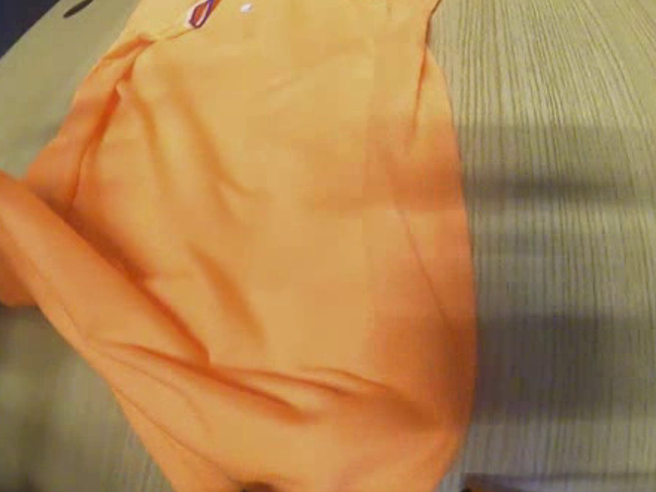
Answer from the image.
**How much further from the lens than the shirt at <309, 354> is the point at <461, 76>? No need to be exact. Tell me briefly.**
My estimate is 0.06 meters.

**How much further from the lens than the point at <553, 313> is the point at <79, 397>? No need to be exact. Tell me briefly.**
My estimate is 0.04 meters.

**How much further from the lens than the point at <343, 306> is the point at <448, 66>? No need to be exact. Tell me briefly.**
My estimate is 0.06 meters.

